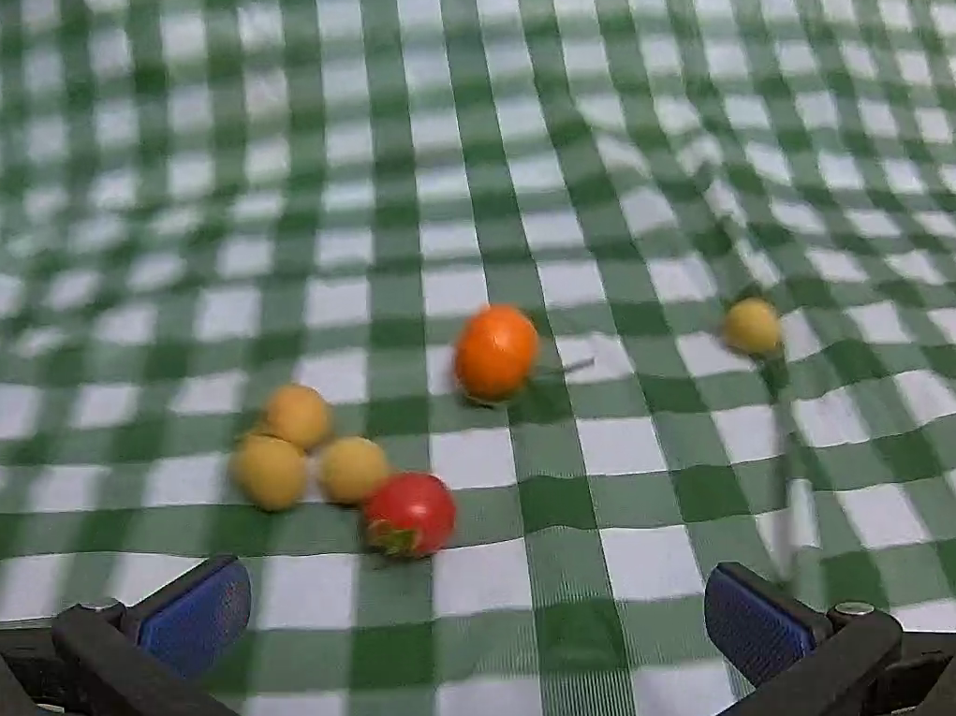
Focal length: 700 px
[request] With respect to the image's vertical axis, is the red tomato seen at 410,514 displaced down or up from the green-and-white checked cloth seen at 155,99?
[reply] Down.
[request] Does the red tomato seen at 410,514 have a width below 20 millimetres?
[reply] No.
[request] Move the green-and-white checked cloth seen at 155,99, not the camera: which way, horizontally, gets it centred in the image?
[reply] Right.
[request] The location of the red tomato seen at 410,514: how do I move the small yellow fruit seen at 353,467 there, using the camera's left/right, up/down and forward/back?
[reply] Right: 23 millimetres / down: 13 millimetres / back: 25 millimetres.
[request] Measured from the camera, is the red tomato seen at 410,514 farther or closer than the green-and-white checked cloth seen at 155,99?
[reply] Closer.
